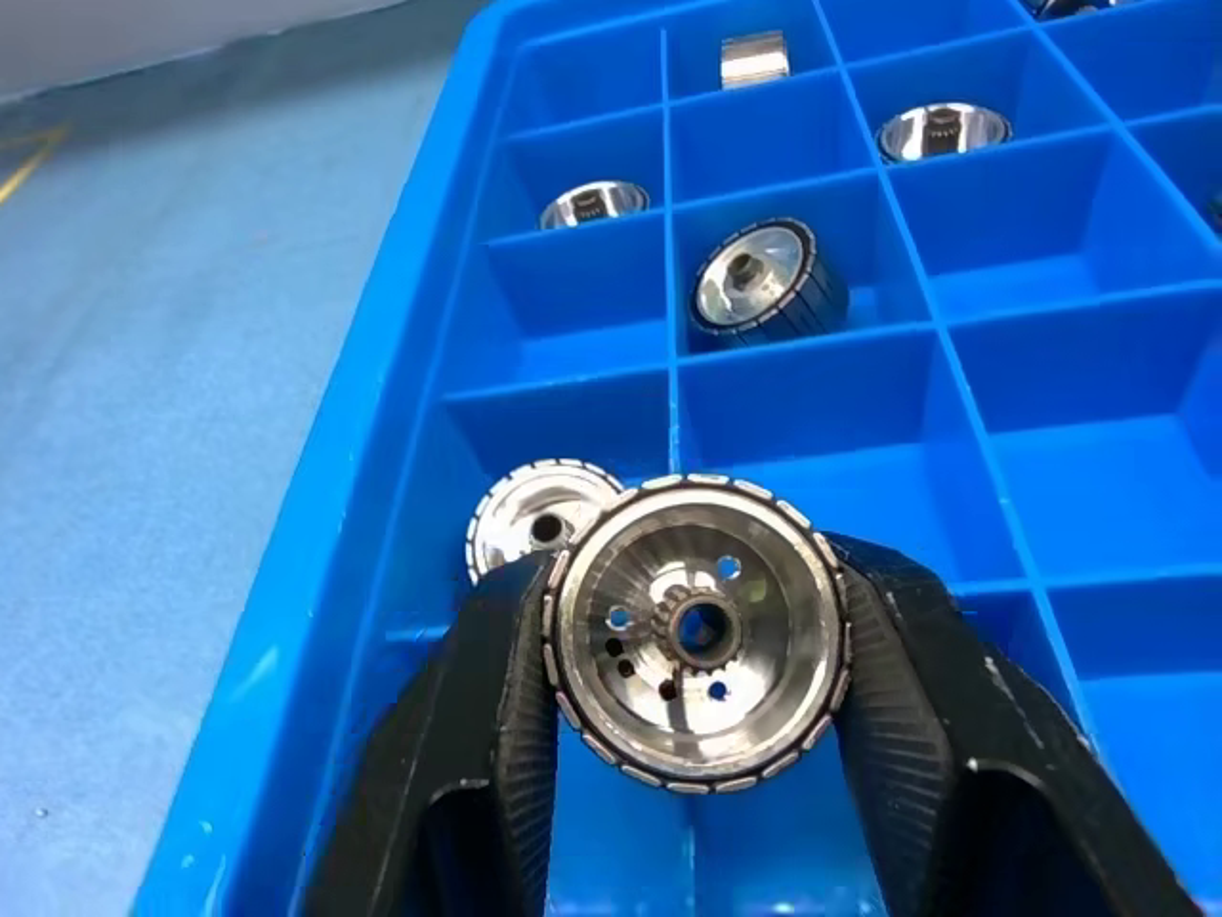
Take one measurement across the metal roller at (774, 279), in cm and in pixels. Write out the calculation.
Physical span ~ 3.4 cm
Opposite edges: (693, 292), (831, 271)
Span in the image = sqrt((831 - 693)**2 + (292 - 271)**2) = 140 px
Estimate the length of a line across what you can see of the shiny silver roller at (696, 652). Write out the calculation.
Physical span ~ 3.8 cm
Opposite edges: (689, 476), (702, 791)
Span in the image = sqrt((702 - 689)**2 + (791 - 476)**2) = 315 px
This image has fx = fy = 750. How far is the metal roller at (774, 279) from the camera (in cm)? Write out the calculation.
Distance from the camera = focal length * physical span / span in the image = 750 * 3.4 / 140 = 18.2 cm
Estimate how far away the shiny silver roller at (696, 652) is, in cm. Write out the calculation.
Distance from the camera = focal length * physical span / span in the image = 750 * 3.8 / 315 = 9.0 cm
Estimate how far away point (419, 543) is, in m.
0.141
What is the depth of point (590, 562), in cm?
9.7
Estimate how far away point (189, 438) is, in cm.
23.9
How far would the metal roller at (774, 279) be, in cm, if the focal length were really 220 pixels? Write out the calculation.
Distance from the camera = focal length * physical span / span in the image = 220 * 3.4 / 140 = 5.3 cm
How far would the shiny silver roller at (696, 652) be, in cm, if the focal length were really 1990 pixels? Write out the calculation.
Distance from the camera = focal length * physical span / span in the image = 1990 * 3.8 / 315 = 24.0 cm
